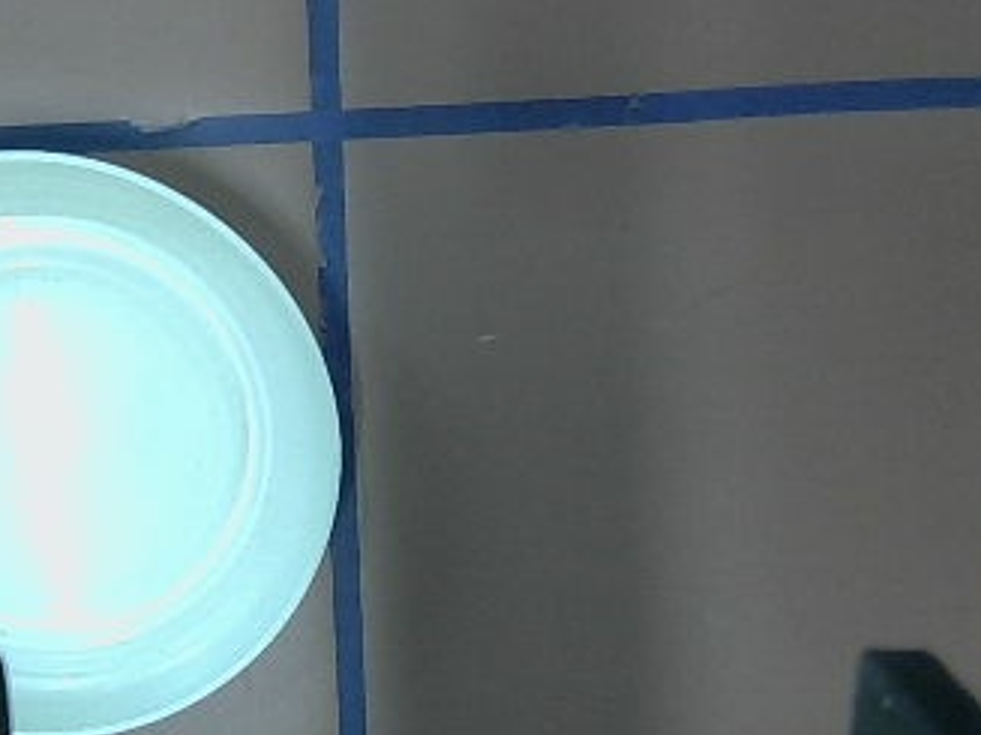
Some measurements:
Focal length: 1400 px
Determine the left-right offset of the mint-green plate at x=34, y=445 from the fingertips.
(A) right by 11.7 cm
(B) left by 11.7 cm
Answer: B
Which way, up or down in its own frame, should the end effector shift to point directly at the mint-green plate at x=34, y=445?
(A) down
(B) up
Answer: A
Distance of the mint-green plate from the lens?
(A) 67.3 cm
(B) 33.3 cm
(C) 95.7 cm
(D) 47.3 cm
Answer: D
